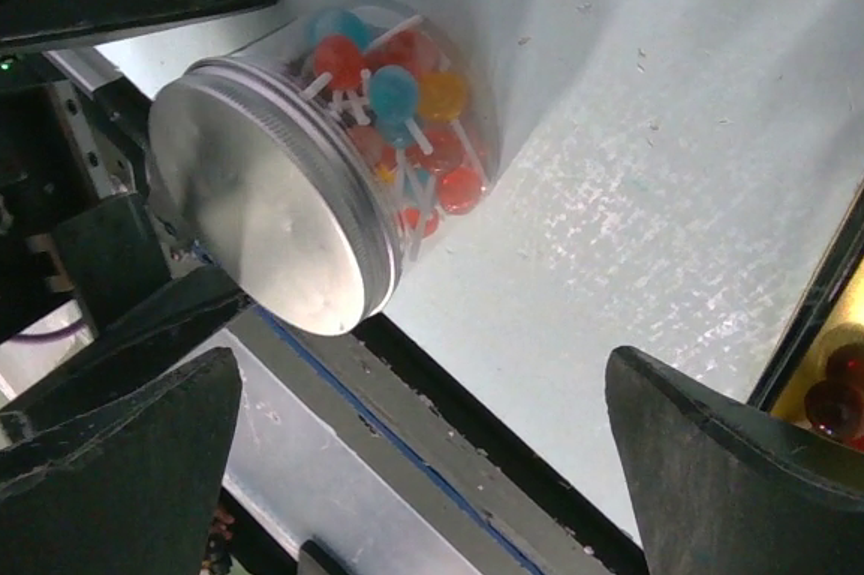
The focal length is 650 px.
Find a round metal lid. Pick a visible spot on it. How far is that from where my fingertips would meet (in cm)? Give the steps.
Where the fingertips would meet: pixel (420, 357), depth: about 14.9 cm
Round metal lid: pixel (274, 199), depth: about 16.4 cm
Forward = object depth - fingertip depth = 16.4 - 14.9 = 1.5 cm
Right of the fingertips: about -3.7 cm
Down from the fingertips: about -3.8 cm
Distance = sqrt(forward^2 + right^2 + down^2) = sqrt(1.5^2 + (-3.7)^2 + (-3.8)^2) = 5.5 cm
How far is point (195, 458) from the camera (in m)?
0.120
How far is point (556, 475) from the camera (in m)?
0.298
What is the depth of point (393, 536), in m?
0.474
